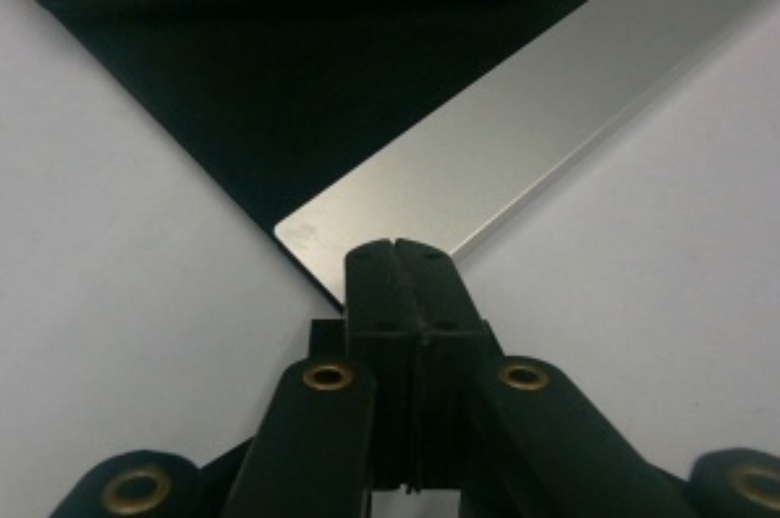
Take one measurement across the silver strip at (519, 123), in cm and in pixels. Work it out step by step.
Actual size: about 2.9 cm
Opposite edges: (484, 74), (555, 172)
Size in the image = sqrt((555 - 484)^2 + (172 - 74)^2) = 121 px
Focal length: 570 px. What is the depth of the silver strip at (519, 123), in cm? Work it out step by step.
Distance = focal length * actual size / size in the image = 570 * 2.9 / 121 = 13.7 cm
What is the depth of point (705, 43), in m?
0.145
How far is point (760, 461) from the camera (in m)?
0.062
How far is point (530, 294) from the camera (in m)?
0.116
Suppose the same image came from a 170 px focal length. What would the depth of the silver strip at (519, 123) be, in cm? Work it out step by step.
Distance = focal length * actual size / size in the image = 170 * 2.9 / 121 = 4.1 cm
